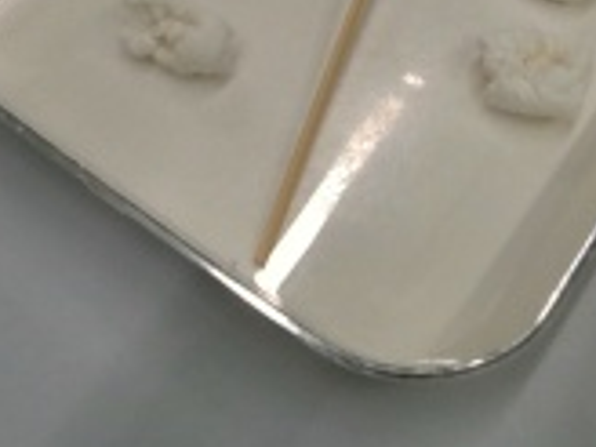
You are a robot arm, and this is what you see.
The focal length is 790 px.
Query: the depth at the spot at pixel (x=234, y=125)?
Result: About 18 cm.
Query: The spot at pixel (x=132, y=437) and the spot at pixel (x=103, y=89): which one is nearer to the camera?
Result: I'd say the spot at pixel (x=132, y=437).
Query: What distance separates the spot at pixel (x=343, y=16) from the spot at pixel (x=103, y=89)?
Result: Looks like 6 cm.
